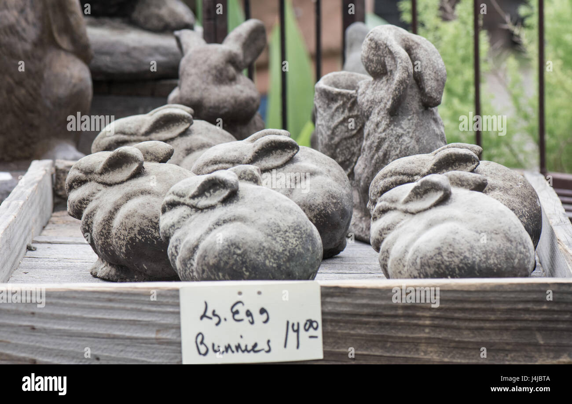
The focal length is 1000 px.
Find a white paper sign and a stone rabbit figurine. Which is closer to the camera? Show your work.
White paper sign: at (251, 322), depth ≈ 88.2 cm
Stone rabbit figurine: at (383, 109), depth ≈ 118.1 cm
Depths: 88.2 < 118.1
Answer: white paper sign
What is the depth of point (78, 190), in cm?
107.7
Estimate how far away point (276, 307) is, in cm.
88.4
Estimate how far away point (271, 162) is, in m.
1.11
